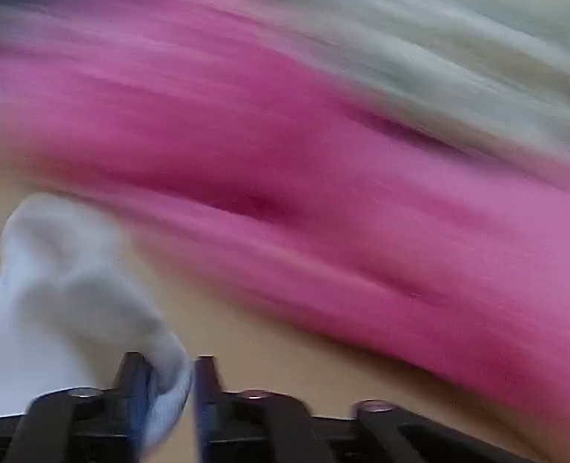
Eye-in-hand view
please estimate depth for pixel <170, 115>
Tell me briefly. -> Roughly 0.643 m from the viewpoint.
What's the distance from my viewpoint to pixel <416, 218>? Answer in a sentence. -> That's 0.515 m.
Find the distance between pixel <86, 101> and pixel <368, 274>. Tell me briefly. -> Roughly 0.413 m in a straight line.
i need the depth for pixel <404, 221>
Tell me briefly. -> Close to 0.518 m.
